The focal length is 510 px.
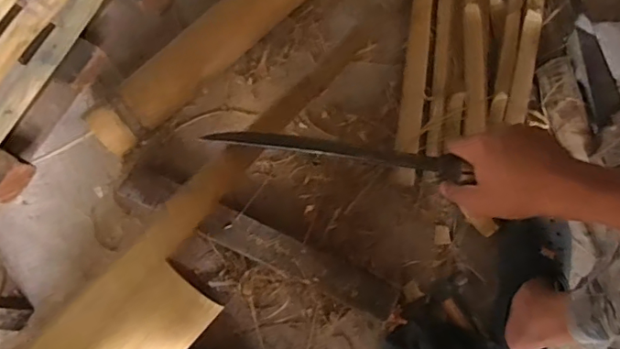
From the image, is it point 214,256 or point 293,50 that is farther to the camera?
point 293,50

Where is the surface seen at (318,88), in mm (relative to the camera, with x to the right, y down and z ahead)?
(12, -116, 702)

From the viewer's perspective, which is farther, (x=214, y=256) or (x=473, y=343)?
(x=214, y=256)

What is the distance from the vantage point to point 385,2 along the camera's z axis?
104.4 centimetres

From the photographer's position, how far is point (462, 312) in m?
0.835

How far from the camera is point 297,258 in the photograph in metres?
0.846

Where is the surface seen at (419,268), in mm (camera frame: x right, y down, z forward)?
(186, 159, 848)

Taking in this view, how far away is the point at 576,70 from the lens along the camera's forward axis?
0.901 metres

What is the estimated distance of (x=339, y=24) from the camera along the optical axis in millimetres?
998

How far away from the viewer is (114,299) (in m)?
0.378

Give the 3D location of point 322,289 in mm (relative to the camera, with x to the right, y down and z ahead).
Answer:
(23, 195, 864)

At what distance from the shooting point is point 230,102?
38.90 inches

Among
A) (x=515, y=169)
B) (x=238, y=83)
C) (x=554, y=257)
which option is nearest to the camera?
(x=515, y=169)

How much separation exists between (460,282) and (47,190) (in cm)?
76.0

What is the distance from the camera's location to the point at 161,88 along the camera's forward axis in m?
0.904

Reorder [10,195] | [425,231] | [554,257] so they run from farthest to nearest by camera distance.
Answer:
[425,231] → [554,257] → [10,195]

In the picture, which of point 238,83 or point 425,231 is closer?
point 425,231

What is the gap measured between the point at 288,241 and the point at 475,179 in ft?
1.498

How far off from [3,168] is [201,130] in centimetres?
37.2

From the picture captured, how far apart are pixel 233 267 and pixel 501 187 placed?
1.820 feet

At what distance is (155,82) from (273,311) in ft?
1.443

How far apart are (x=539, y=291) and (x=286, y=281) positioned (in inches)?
16.06

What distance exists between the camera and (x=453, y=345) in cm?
79.9
